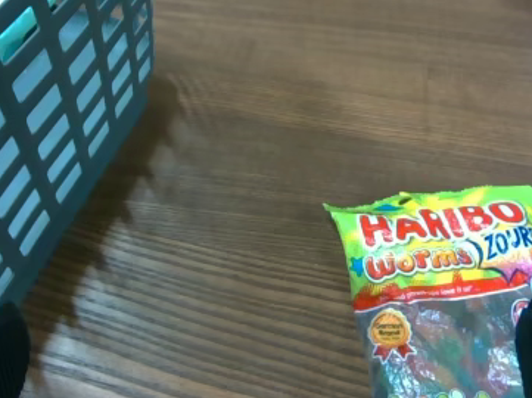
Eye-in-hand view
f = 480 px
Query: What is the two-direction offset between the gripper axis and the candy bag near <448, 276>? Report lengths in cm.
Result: right: 10.3 cm, then down: 11.6 cm
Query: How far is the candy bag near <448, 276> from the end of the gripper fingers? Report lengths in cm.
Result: 21.7 cm
